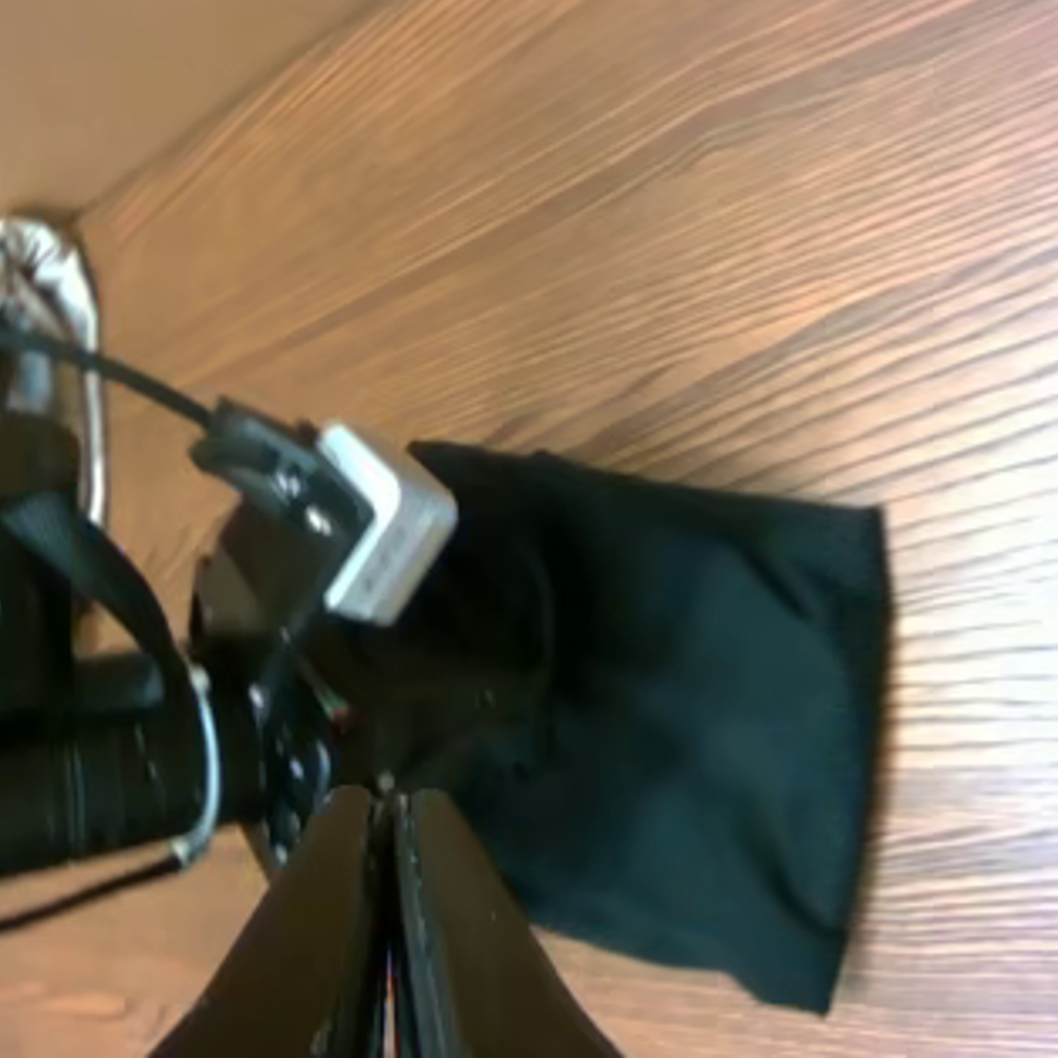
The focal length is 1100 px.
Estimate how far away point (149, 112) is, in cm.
69.2
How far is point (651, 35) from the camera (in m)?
0.485
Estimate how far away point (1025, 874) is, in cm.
36.1
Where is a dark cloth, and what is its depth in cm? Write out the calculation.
Location: (668, 806)
Opposite edges: (592, 942), (668, 487)
Apparent span = sqrt((668 - 592)**2 + (942 - 487)**2) = 461 px
True span ~ 19.4 cm
Depth = focal length * true span / apparent span = 1100 * 19.4 / 461 = 46.3 cm
